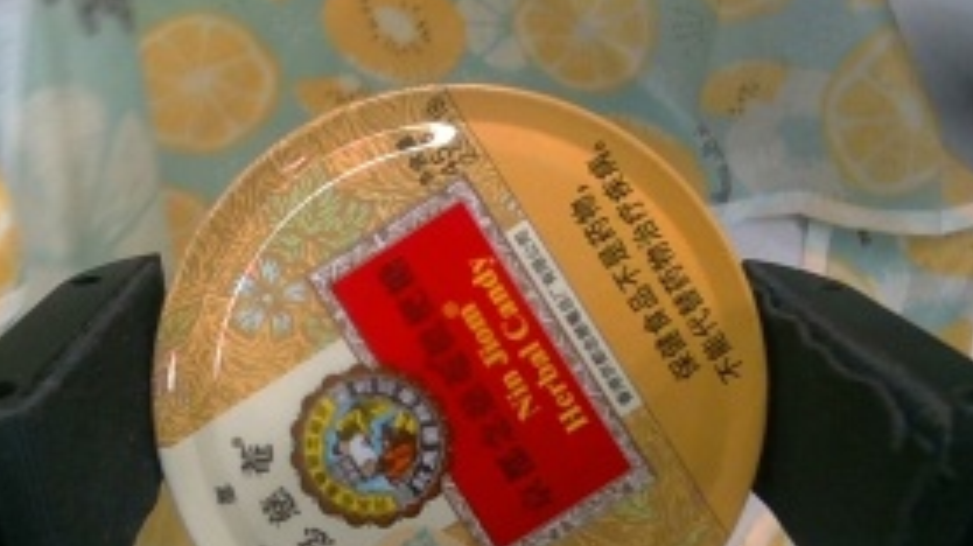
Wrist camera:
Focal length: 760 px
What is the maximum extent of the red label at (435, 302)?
Approx. 33 mm.
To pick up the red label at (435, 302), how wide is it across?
Approx. 13 mm.
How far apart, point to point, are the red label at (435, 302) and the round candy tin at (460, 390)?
Approx. 9 mm.
